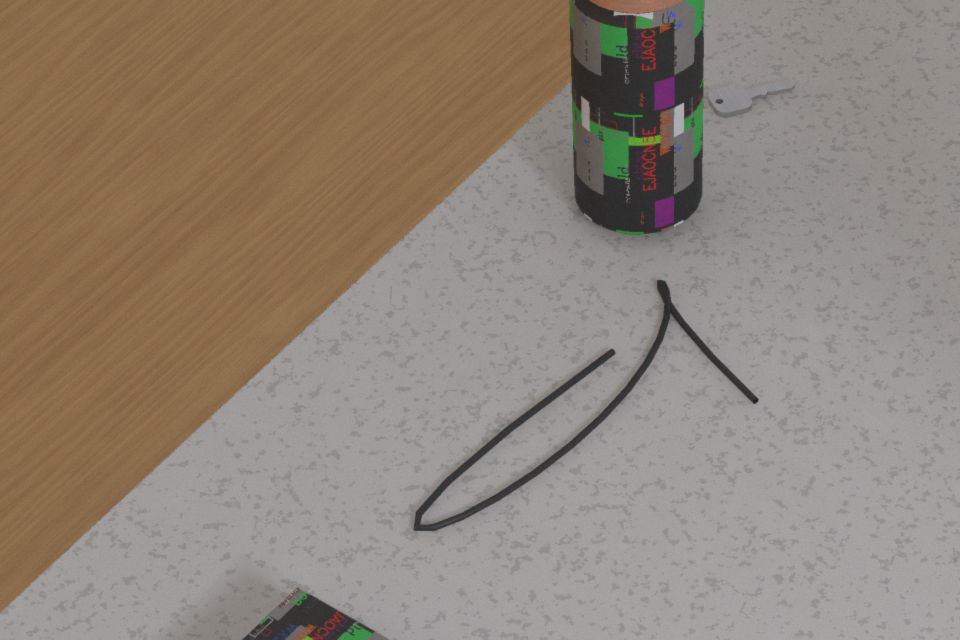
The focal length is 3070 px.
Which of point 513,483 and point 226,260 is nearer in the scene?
point 513,483

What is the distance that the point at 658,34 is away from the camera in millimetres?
1388

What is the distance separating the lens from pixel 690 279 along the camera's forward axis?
145.3 centimetres

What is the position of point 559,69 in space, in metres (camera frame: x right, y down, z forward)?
(0.077, -0.242, 2.966)

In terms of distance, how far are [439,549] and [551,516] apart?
0.052 metres

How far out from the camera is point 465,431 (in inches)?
54.53

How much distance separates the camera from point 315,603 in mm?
1277

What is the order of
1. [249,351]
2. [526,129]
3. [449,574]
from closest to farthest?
[449,574] → [526,129] → [249,351]

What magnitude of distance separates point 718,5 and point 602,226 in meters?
0.191

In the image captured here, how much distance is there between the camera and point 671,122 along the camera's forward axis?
142.6 centimetres

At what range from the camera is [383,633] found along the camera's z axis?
1.299 meters

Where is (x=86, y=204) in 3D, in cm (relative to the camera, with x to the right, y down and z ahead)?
(-36.5, -10.7, 284.9)

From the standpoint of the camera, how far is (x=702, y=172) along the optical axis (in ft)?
4.844

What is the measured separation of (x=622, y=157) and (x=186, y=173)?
1480 millimetres

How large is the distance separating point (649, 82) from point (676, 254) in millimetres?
100

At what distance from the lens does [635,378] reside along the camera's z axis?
1.401m

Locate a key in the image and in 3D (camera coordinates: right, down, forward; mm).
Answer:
(743,98), at (133, -111, 1544)

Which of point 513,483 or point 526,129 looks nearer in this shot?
point 513,483
